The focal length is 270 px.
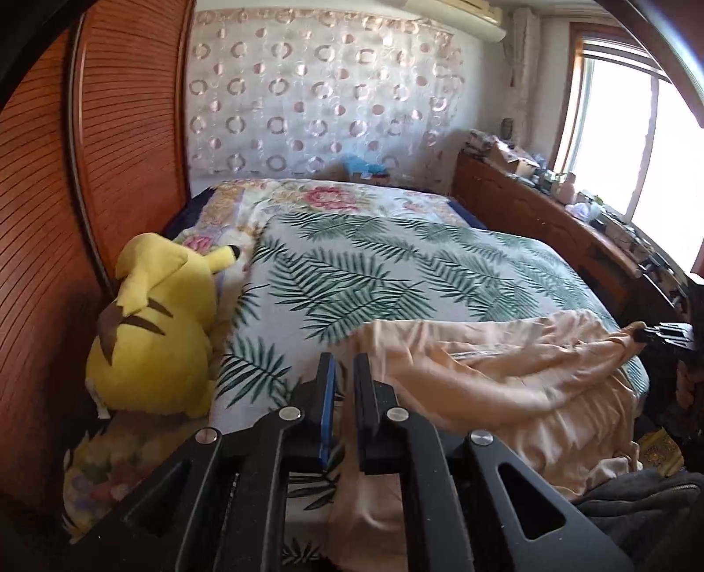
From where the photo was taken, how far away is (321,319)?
282 mm

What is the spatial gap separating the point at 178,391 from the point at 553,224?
6.008ft

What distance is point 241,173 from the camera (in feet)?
6.126

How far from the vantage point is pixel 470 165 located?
1931mm

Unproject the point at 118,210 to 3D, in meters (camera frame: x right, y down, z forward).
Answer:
(-0.678, -0.256, 0.572)

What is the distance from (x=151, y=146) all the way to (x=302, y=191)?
2.527 feet

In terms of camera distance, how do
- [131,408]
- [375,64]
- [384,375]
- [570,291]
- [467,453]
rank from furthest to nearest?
1. [375,64]
2. [570,291]
3. [131,408]
4. [384,375]
5. [467,453]

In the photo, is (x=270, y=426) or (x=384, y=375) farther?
(x=384, y=375)

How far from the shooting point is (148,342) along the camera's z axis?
318mm

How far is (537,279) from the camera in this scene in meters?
0.403

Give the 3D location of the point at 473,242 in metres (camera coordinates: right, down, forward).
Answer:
(0.241, -0.101, 0.467)

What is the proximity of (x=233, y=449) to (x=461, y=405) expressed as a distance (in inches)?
7.22

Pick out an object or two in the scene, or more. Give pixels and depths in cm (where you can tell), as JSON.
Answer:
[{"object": "wooden wardrobe", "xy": [88, 176]}, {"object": "palm-leaf cover", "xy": [395, 272], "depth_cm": 36.1}, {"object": "wooden sideboard", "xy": [550, 220], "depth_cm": 125.0}, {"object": "yellow plush toy", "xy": [153, 331], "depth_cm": 33.6}, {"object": "peach-coloured garment", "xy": [496, 382]}, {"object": "floral quilt", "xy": [335, 197], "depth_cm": 126.9}]

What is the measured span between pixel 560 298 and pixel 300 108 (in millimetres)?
1998

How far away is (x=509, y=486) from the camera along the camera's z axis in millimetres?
49

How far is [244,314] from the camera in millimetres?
271

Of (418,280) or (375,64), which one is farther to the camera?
(375,64)

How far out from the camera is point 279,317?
0.278 metres
